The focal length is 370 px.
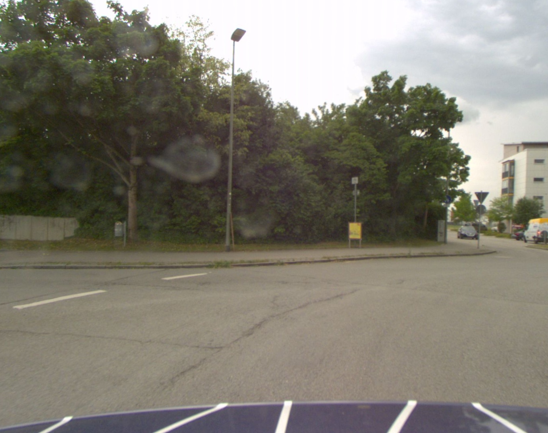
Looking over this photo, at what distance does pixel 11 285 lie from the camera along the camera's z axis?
28.1 ft

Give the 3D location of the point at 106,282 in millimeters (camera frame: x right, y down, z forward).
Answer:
(-3968, 1576, 8911)

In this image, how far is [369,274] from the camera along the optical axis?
34.8ft

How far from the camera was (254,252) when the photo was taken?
1474 cm

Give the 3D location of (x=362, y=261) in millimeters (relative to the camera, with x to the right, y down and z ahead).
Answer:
(3456, 1739, 13946)

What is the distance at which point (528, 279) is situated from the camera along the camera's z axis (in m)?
9.86

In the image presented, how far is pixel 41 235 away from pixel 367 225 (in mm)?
16097

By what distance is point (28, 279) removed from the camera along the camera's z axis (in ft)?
30.7

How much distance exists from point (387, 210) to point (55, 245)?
17.1 meters

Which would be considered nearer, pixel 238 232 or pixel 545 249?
pixel 238 232

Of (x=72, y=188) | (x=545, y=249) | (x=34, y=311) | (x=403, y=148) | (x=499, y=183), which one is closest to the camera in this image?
(x=34, y=311)

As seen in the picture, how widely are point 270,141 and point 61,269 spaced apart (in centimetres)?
1183

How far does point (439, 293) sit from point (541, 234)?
25673 mm

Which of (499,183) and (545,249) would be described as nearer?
(545,249)

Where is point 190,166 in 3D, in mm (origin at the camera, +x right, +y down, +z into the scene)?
(-4057, -2445, 18232)

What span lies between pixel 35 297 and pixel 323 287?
235 inches

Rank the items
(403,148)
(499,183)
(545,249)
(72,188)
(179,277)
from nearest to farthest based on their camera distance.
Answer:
(179,277) → (72,188) → (403,148) → (545,249) → (499,183)

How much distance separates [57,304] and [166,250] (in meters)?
7.81

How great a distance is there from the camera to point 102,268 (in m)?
10.6

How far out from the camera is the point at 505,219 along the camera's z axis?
5717 cm

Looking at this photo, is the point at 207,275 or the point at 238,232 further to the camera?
the point at 238,232

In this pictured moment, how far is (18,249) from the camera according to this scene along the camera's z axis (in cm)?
1483

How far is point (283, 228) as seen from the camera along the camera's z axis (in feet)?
55.5
